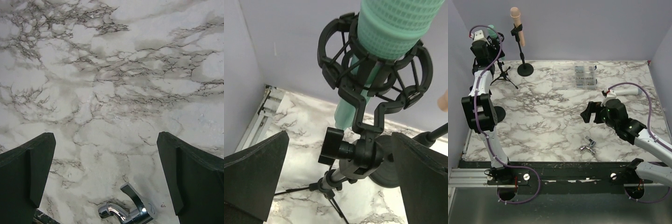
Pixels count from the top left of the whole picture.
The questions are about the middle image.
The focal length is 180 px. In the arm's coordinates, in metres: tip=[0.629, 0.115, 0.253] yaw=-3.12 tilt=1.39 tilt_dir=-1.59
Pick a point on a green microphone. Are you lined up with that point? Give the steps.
Green microphone: at (396, 23)
Spot straight below the gripper: (340, 137)
Gap right in the image: about 0.014 m
Gap up in the image: about 0.036 m
Image right, in the arm's axes = (cos(yaw), sin(yaw)) = (cos(-3.12), sin(-3.12)) = (-1.000, -0.022)
Image up, in the arm's axes = (-sin(yaw), cos(yaw)) = (0.022, -1.000)
Move = gap right * image right + gap up * image up = 0.014 * (-1.000, -0.022) + 0.036 * (0.022, -1.000) = (-0.013, -0.036) m
Target = tip + move = (0.629, 0.115) + (-0.013, -0.036) = (0.616, 0.079) m
Length of the move = sqrt((-0.013)^2 + (-0.036)^2) = 0.038 m
Lined up (within 0.02 m)? 0.038 >= 0.02, so no
